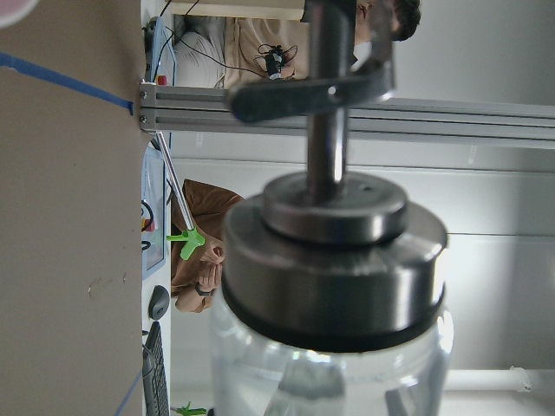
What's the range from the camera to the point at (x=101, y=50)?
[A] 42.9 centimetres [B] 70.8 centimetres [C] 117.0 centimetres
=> A
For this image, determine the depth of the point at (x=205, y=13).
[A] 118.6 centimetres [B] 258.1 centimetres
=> A
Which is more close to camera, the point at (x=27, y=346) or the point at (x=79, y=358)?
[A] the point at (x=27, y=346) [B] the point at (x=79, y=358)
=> A
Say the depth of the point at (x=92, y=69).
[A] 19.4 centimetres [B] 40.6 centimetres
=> B
